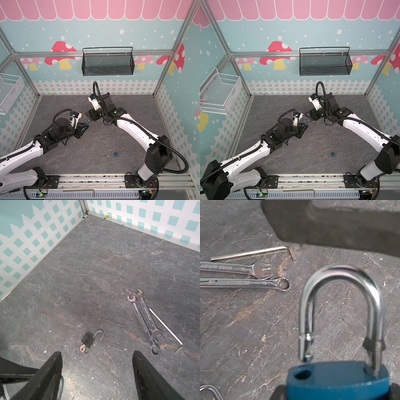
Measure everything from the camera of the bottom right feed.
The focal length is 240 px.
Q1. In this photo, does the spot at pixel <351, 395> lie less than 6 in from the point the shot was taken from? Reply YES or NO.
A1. YES

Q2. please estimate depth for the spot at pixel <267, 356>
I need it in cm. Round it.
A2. 31 cm

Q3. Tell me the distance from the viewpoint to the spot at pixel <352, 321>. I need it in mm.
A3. 343 mm

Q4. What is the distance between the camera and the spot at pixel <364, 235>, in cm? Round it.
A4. 7 cm

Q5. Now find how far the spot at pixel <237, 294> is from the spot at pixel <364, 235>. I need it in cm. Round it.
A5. 29 cm

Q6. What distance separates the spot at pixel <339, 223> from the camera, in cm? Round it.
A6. 7 cm

